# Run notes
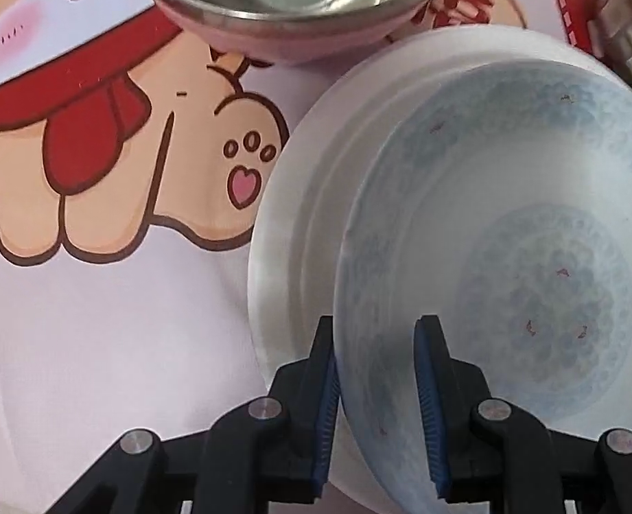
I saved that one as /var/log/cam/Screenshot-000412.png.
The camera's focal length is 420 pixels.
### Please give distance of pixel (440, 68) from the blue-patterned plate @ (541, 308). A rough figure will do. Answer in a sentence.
The direct distance between pixel (440, 68) and the blue-patterned plate @ (541, 308) works out to 4 inches.

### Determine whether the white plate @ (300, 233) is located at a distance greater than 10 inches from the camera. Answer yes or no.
No

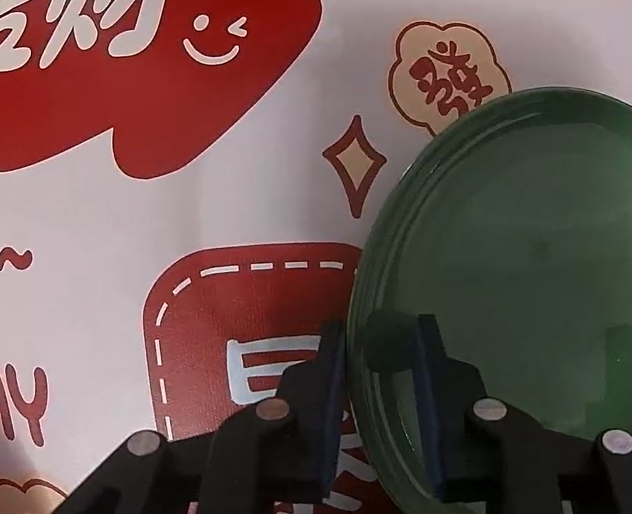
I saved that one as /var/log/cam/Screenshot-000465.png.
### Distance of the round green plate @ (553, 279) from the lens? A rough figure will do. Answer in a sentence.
The distance from the camera to the round green plate @ (553, 279) comes out to 5 inches.

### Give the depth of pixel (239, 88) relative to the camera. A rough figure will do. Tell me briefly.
In camera coordinates, pixel (239, 88) has a depth of 6 inches.

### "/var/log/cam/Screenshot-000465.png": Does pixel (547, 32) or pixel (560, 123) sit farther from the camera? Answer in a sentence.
As for pixel (547, 32) and pixel (560, 123), the farther away is pixel (547, 32).

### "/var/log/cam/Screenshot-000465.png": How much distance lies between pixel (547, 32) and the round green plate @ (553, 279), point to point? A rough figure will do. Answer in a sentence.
From pixel (547, 32) to the round green plate @ (553, 279) it is 4 inches.

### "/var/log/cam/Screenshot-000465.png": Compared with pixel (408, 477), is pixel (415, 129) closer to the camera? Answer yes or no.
No

